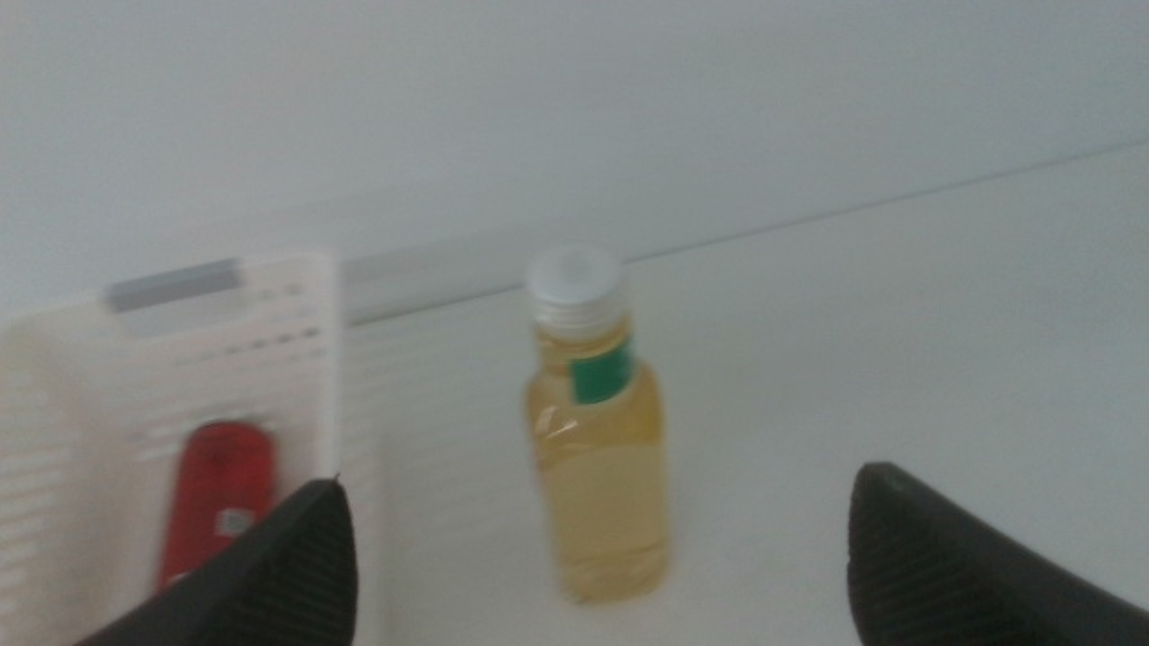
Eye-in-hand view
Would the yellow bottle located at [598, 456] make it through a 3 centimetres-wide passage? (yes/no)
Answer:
no
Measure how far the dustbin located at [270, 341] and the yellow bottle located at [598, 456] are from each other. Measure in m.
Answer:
0.240 metres
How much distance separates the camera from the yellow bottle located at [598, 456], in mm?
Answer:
341 millimetres
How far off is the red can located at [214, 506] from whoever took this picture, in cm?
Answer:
44.9 centimetres
